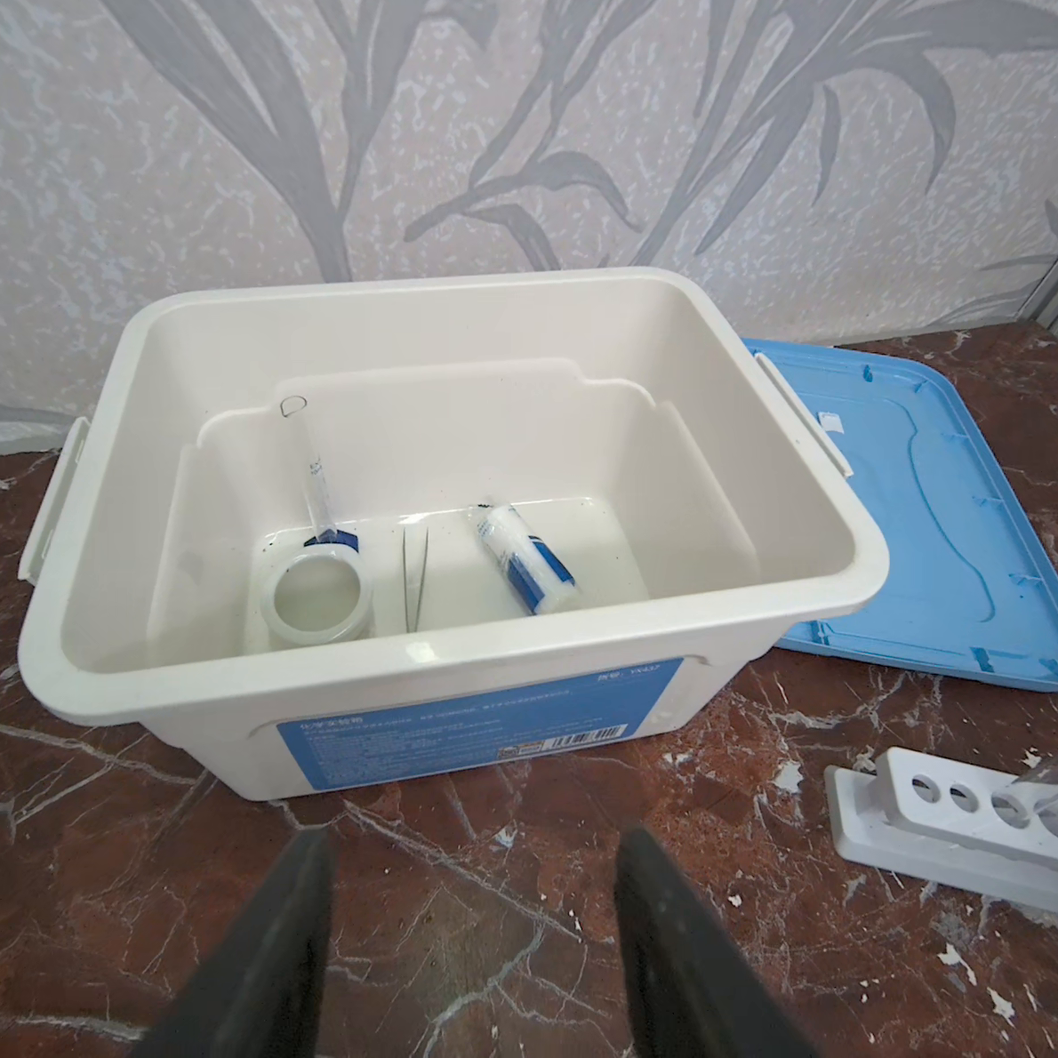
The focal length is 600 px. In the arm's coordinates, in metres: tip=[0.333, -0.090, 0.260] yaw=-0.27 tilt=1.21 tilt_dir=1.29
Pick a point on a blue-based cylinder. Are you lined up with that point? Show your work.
Blue-based cylinder: at (311, 472)
Spot straight below the gripper: (446, 1033)
Gap right in the picture ≈ -0.101 m
Gap up in the picture ≈ 0.283 m
Picture right, in the arm's axes = (cos(yaw), sin(yaw)) = (cos(-0.27), sin(-0.27)) = (0.964, -0.267)
Picture up, in the arm's axes = (-sin(yaw), cos(yaw)) = (0.267, 0.964)
Move = gap right * picture right + gap up * picture up = -0.101 * (0.964, -0.267) + 0.283 * (0.267, 0.964) = (-0.022, 0.300) m
Goal = tip + move = (0.333, -0.090) + (-0.022, 0.300) = (0.311, 0.210) m
Distance to move = sqrt((-0.022)^2 + 0.300^2) = 0.301 m
Lined up (within 0.02 m)? 0.301 >= 0.02, so no
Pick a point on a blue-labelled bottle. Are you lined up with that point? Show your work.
Blue-labelled bottle: at (524, 557)
Spot straight below the gripper: (446, 1033)
Gap right in the picture ≈ 0.048 m
Gap up in the picture ≈ 0.233 m
Picture right, in the arm's axes = (cos(yaw), sin(yaw)) = (cos(-0.27), sin(-0.27)) = (0.964, -0.267)
Picture up, in the arm's axes = (-sin(yaw), cos(yaw)) = (0.267, 0.964)
Move = gap right * picture right + gap up * picture up = 0.048 * (0.964, -0.267) + 0.233 * (0.267, 0.964) = (0.108, 0.212) m
Goal = tip + move = (0.333, -0.090) + (0.108, 0.212) = (0.441, 0.122) m
Distance to move = sqrt(0.108^2 + 0.212^2) = 0.238 m
Lined up (within 0.02 m)? 0.238 >= 0.02, so no
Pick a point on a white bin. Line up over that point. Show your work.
White bin: at (547, 656)
Spot straight below the gripper: (446, 1033)
Gap right in the picture ≈ 0.031 m
Gap up in the picture ≈ 0.085 m
Picture right, in the arm's axes = (cos(yaw), sin(yaw)) = (cos(-0.27), sin(-0.27)) = (0.964, -0.267)
Picture up, in the arm's axes = (-sin(yaw), cos(yaw)) = (0.267, 0.964)
Move = gap right * picture right + gap up * picture up = 0.031 * (0.964, -0.267) + 0.085 * (0.267, 0.964) = (0.053, 0.074) m
Goal = tip + move = (0.333, -0.090) + (0.053, 0.074) = (0.386, -0.016) m
Distance to move = sqrt(0.053^2 + 0.074^2) = 0.091 m
Lined up already (within 0.02 m)? 0.091 >= 0.02, so no
